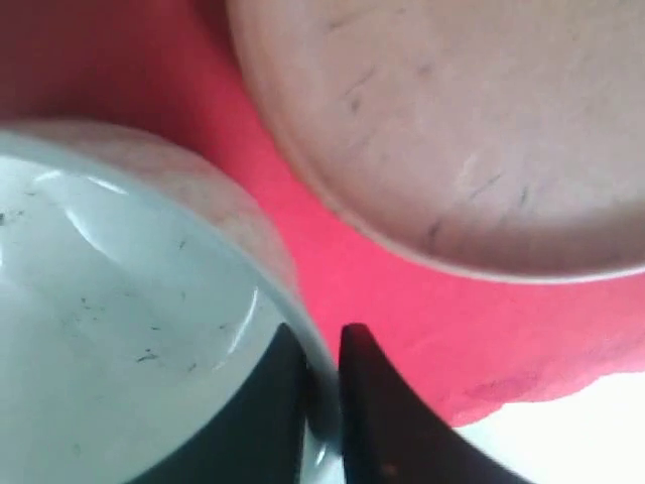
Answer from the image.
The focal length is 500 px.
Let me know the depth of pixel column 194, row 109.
4.9 inches
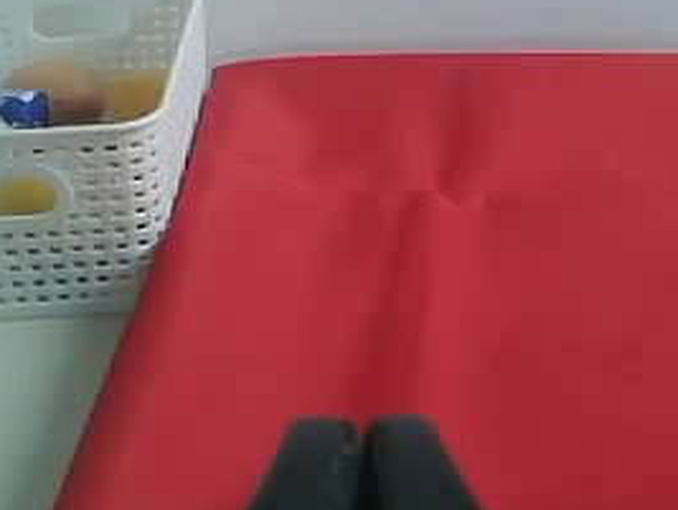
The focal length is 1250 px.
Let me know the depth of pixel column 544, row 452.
16.9 inches
